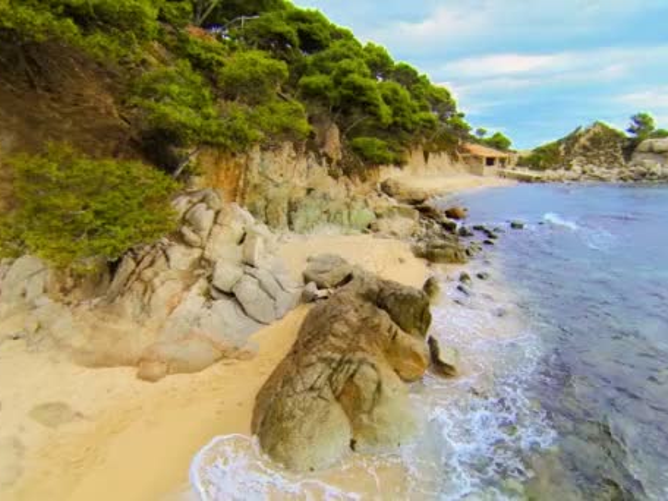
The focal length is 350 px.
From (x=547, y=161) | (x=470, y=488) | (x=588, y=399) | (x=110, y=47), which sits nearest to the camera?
(x=470, y=488)

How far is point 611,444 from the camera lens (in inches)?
205

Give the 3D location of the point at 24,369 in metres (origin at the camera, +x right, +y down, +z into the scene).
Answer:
(-5.30, 2.05, 6.29)

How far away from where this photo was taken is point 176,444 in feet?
17.1

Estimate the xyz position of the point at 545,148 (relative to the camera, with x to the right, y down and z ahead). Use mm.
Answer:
(45280, -21712, 71351)

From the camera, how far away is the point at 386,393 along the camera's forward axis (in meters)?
5.50

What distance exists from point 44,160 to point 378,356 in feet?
22.3

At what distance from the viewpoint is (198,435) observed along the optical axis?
5.36 metres

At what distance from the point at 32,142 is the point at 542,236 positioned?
21226 mm

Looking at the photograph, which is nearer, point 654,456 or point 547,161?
point 654,456

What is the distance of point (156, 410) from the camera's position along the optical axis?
228 inches

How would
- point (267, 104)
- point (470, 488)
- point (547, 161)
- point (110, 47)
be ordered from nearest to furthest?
point (470, 488) < point (110, 47) < point (267, 104) < point (547, 161)

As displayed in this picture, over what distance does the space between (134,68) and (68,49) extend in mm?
1651

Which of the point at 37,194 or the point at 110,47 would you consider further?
the point at 110,47

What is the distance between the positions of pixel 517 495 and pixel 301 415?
10.3ft

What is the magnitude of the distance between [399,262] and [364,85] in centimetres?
1553

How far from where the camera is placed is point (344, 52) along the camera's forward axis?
80.4ft

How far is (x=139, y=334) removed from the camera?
22.8ft

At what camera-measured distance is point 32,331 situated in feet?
22.7

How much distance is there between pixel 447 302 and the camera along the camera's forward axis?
400 inches

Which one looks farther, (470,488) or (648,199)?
(648,199)

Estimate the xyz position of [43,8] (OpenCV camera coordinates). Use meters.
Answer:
(-6.14, -5.15, 7.74)

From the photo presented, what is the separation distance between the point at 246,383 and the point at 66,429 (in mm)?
2617
